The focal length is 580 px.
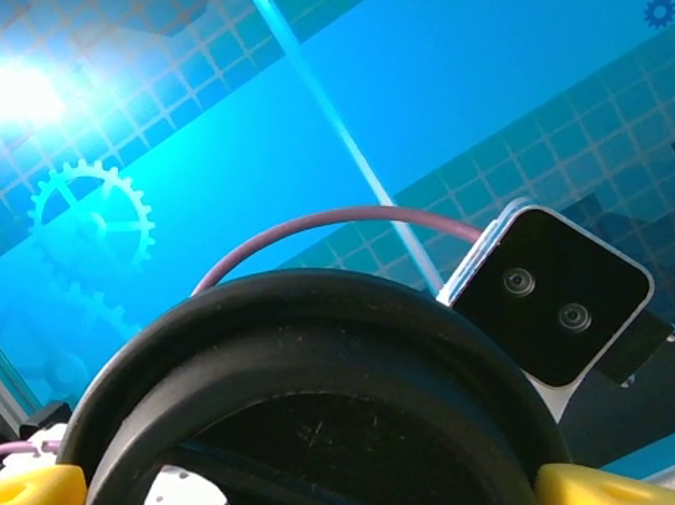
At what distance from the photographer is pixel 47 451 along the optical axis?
359 mm

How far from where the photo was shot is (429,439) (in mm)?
80

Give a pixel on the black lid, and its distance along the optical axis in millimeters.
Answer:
(313, 465), 81 millimeters

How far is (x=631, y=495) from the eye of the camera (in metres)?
0.08

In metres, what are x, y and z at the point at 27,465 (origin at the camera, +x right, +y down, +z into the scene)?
(-0.199, 0.137, 0.350)

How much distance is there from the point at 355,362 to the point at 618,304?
0.12 m

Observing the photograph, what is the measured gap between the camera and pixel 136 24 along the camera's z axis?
2.058 feet

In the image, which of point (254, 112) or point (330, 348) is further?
point (254, 112)

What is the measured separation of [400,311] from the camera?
91mm

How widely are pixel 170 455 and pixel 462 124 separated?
604 millimetres

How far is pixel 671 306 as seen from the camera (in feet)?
2.18

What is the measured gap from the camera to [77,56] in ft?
2.09

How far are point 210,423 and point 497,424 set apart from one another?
46mm

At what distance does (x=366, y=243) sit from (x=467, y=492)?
1.921ft

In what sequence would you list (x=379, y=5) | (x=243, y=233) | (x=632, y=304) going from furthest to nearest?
(x=243, y=233) > (x=379, y=5) > (x=632, y=304)

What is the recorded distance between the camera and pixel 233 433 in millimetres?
80

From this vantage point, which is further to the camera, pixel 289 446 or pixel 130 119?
pixel 130 119

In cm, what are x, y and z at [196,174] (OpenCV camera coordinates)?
(-16.2, -8.9, 65.6)
